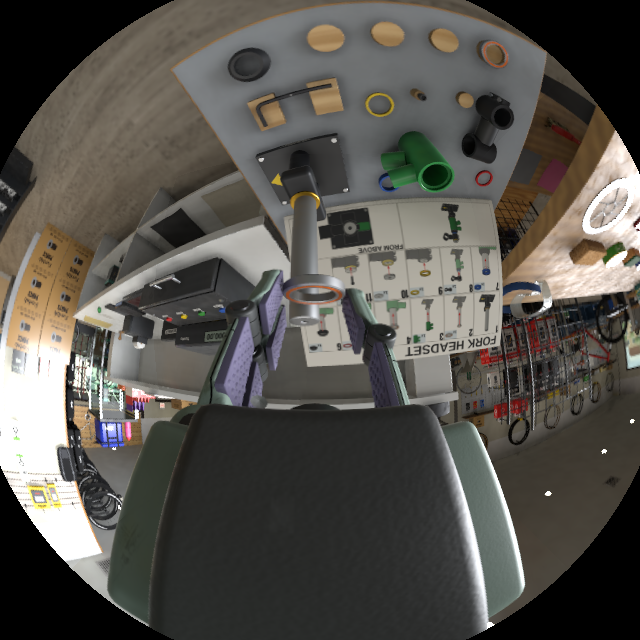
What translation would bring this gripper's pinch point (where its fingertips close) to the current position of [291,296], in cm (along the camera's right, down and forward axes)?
(-1.5, -1.1, 0.9)

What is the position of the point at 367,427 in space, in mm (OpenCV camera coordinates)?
(5, 12, 20)

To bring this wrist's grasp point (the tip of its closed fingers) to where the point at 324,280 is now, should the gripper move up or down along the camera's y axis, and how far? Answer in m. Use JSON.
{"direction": "up", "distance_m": 0.018}

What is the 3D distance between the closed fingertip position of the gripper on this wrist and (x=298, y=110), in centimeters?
26.2

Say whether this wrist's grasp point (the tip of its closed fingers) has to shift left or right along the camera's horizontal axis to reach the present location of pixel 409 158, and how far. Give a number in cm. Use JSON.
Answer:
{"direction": "right", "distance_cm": 11.7}

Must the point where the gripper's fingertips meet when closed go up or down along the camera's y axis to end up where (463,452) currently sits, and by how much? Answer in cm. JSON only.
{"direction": "down", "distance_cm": 3.4}

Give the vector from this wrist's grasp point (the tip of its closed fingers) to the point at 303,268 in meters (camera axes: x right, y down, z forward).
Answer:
(-0.012, -0.045, 0.066)

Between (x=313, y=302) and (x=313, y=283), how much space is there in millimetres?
36

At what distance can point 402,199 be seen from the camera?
317 mm

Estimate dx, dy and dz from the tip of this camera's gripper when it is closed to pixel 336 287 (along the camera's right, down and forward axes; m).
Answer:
(0.014, -0.015, -0.006)

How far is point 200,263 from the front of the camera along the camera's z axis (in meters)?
0.495

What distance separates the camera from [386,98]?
5.84 inches

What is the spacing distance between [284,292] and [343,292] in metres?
0.038

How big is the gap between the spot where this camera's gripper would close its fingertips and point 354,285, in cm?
25.4

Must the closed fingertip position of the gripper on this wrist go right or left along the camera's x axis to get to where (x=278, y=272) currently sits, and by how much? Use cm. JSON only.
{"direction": "left", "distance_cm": 2.2}

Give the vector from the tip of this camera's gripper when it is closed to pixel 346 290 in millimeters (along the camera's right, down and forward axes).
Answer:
(22, -15, 8)

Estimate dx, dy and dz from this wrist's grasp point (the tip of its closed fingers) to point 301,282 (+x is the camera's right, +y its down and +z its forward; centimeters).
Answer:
(-0.7, -1.7, -1.1)

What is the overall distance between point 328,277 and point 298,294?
0.035 metres

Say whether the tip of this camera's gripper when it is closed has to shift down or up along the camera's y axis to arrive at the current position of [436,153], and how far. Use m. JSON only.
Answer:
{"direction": "up", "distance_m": 0.192}

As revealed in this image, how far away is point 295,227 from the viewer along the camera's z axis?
0.219 m
